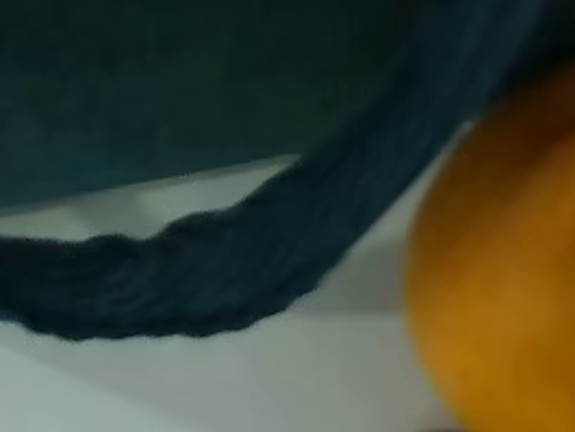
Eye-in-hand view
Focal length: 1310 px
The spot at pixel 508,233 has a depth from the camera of 8.1 inches.
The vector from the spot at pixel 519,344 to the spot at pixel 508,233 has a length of 0.7 inches.
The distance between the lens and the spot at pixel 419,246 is 9.0 inches.
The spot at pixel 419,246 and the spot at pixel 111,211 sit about 2.7 inches from each other.
